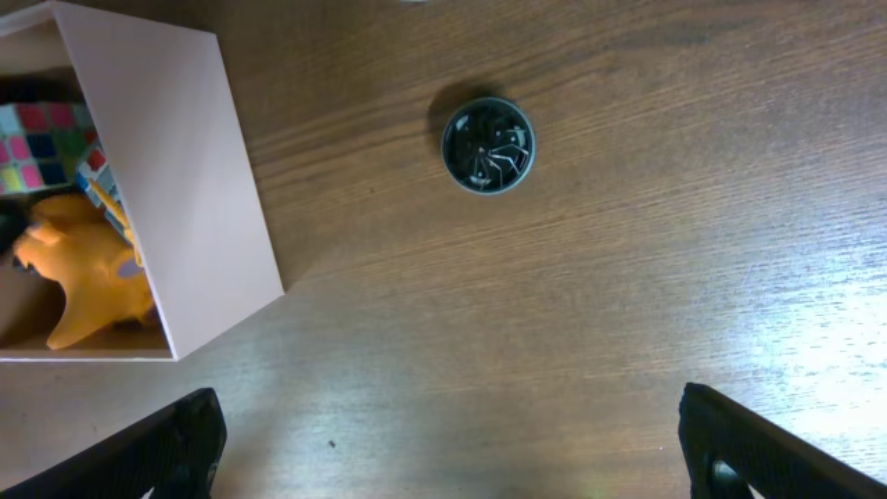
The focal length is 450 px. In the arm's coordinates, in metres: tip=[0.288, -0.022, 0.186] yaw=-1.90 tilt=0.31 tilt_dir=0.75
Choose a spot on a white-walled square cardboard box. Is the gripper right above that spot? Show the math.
White-walled square cardboard box: pixel (146, 63)
Going straight down, the gripper lands at: (528, 217)
Error right in the image ≈ -0.207 m
Error up in the image ≈ 0.088 m
Image right, in the arm's axes = (cos(yaw), sin(yaw)) = (cos(-1.90), sin(-1.90)) = (-0.323, -0.946)
Image up, in the arm's axes = (-sin(yaw), cos(yaw)) = (0.946, -0.323)
Move = error right × image right + error up × image up = -0.207 × (-0.323, -0.946) + 0.088 × (0.946, -0.323) = (0.150, 0.167) m
New position = tip + move = (0.288, -0.022) + (0.150, 0.167) = (0.438, 0.145) m
Length of the move = √(0.150² + 0.167²) = 0.224 m
Lined up (within 0.02 m)? 0.224 ≥ 0.02, so no
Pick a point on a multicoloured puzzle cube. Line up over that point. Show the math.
Multicoloured puzzle cube: pixel (47, 129)
Going straight down, the gripper lands at: (528, 217)
Error right in the image ≈ -0.326 m
Error up in the image ≈ 0.051 m
Image right, in the arm's axes = (cos(yaw), sin(yaw)) = (cos(-1.90), sin(-1.90)) = (-0.323, -0.946)
Image up, in the arm's axes = (-sin(yaw), cos(yaw)) = (0.946, -0.323)
Move = error right × image right + error up × image up = -0.326 × (-0.323, -0.946) + 0.051 × (0.946, -0.323) = (0.154, 0.292) m
New position = tip + move = (0.288, -0.022) + (0.154, 0.292) = (0.442, 0.270) m
Length of the move = √(0.154² + 0.292²) = 0.330 m
Lined up before the move (within 0.02 m)? 0.330 ≥ 0.02, so no
